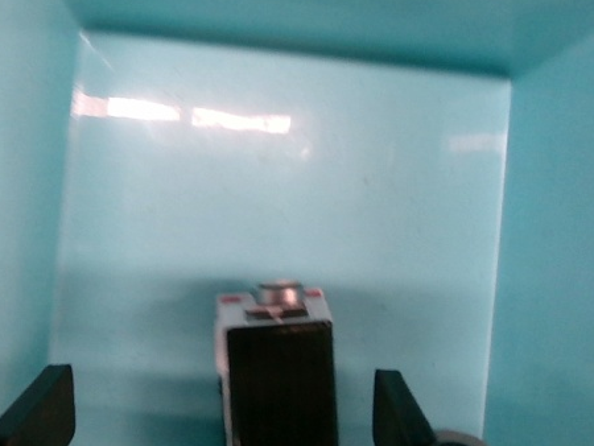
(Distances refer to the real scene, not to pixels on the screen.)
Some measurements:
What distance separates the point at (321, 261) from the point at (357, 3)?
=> 0.121 m
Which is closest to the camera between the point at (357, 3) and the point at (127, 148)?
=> the point at (357, 3)
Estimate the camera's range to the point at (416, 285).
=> 0.265 m
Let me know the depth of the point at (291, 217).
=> 0.253 m
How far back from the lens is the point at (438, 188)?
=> 0.264 m
